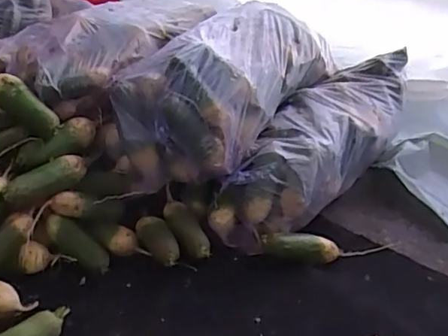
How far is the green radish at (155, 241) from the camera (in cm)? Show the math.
Endpoints: (142, 216), (173, 265)
True size ≈ 11.7 cm
Size in the image = √((173 - 142)² + (265 - 216)²) = 58 px
Focal length ≈ 520 px
Depth = focal length · true size / size in the image = 520 · 11.7 / 58 = 104.9 cm
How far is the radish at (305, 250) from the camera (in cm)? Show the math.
Endpoints: (261, 240), (340, 253)
True size ≈ 16.1 cm
Size in the image = √((340 - 261)² + (253 - 240)²) = 80 px
Depth = focal length · true size / size in the image = 520 · 16.1 / 80 = 104.7 cm
